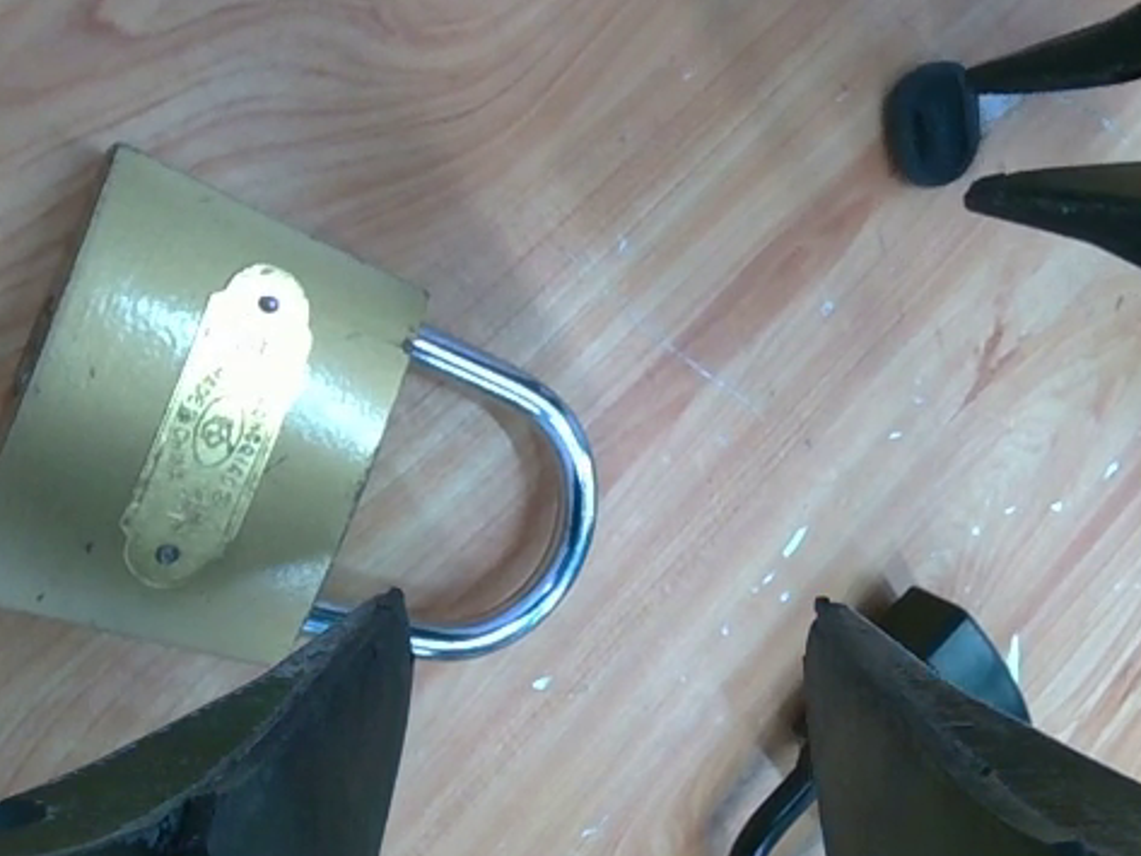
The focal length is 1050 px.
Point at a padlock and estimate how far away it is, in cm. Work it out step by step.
Pixel: (225, 343)
Endpoints: (219, 654), (385, 274)
Span in pixels = sqrt((385 - 219)**2 + (654 - 274)**2) = 415 px
True span ~ 6.5 cm
Distance = focal length * true span / span in pixels = 1050 * 6.5 / 415 = 16.4 cm
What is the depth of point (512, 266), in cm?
19.1
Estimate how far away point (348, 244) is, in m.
0.174
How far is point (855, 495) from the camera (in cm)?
25.3
